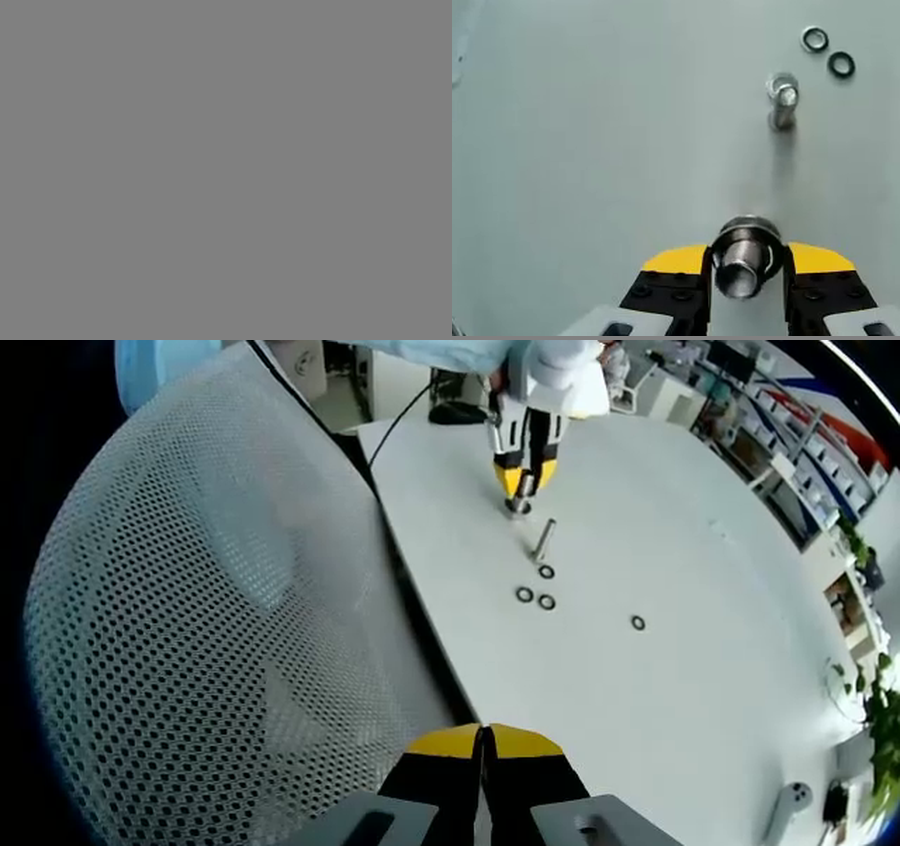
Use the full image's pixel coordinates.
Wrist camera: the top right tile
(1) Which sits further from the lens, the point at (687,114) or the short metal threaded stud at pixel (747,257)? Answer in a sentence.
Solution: In terms of distance to the camera, between the short metal threaded stud at pixel (747,257) and the point at (687,114) the larger belongs to the point at (687,114).
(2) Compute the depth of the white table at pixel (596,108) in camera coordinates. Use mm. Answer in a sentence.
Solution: The z-distance from the camera to the white table at pixel (596,108) is 200 mm.
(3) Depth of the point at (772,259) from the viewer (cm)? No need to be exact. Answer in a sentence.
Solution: The distance between the lens and the point at (772,259) is 12 cm.
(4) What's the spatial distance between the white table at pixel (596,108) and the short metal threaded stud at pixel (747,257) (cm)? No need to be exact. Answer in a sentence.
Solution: The vector from the white table at pixel (596,108) to the short metal threaded stud at pixel (747,257) has a length of 15 cm.
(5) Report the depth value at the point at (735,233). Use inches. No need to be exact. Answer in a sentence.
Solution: In camera coordinates, the point at (735,233) has a depth of 5 in.
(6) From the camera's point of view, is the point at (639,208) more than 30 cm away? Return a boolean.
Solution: False
